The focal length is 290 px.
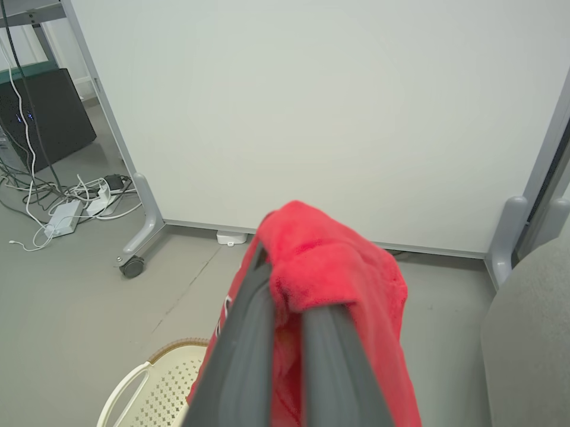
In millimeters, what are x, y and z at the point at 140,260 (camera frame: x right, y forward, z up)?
(-421, 848, -135)

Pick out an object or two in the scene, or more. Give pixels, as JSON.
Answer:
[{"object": "jersey", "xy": [341, 267]}, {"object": "black box", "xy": [38, 112]}]

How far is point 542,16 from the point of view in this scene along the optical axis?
40.7 centimetres

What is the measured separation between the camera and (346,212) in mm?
717

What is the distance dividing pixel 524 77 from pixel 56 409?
3.470 feet

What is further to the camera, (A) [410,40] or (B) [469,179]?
(B) [469,179]

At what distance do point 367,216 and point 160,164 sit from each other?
0.574m

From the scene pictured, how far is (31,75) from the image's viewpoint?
1537 mm

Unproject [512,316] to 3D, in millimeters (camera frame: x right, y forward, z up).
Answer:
(304, 373, -138)

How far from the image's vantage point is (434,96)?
1.694 feet

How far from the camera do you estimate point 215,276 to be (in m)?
0.811

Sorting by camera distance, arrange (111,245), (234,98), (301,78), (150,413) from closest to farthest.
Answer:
(150,413)
(301,78)
(234,98)
(111,245)

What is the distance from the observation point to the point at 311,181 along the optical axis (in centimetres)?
69.6

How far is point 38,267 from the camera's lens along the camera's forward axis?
920 millimetres

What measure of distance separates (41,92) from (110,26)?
1423mm

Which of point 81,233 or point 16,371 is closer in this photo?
point 16,371

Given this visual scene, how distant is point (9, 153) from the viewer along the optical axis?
1432 millimetres

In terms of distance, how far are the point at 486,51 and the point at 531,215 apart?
37.8 cm
